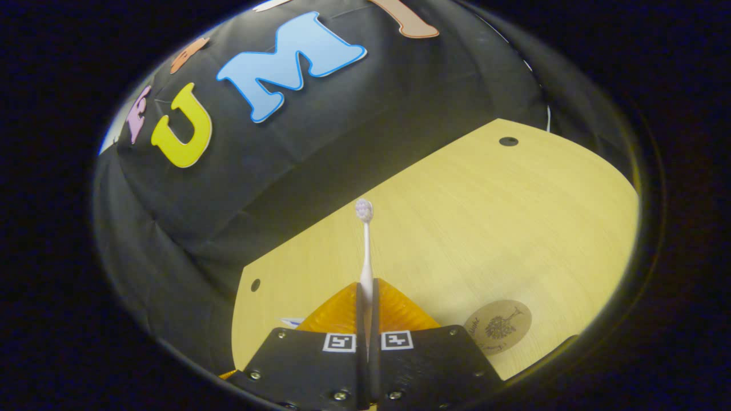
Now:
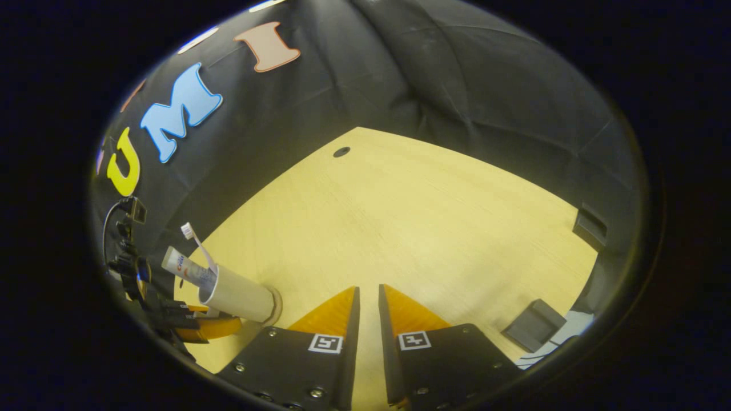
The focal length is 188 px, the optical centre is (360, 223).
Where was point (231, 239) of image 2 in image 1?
[380, 231]
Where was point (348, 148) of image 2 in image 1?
[514, 139]
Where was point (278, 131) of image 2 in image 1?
[431, 105]
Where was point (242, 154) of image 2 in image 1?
[386, 124]
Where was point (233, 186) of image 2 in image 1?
[366, 163]
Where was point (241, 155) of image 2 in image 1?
[385, 125]
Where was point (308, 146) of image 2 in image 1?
[457, 130]
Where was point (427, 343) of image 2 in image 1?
on the gripper
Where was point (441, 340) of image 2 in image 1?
on the gripper
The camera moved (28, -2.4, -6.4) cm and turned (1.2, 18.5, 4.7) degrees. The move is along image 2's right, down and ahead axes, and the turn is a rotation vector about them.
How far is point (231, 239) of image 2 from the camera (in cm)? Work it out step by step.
In image 1: (380, 231)
Lens distortion: too large to triangulate
Depth ≈ 43.0 cm
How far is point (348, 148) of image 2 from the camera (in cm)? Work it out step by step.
In image 1: (514, 139)
Lens distortion: too large to triangulate
Depth ≈ 49.4 cm
